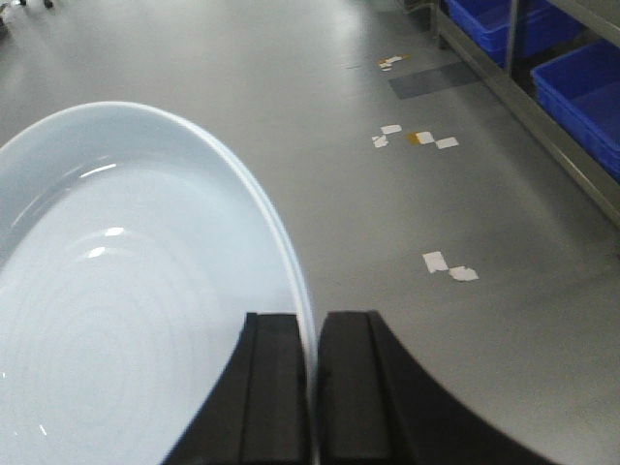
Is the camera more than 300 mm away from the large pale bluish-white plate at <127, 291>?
No.
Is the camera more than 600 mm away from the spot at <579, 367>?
Yes.
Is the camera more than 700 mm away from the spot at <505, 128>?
Yes.
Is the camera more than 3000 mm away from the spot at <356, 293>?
No.
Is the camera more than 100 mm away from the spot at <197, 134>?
Yes.
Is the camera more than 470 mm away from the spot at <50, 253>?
No.
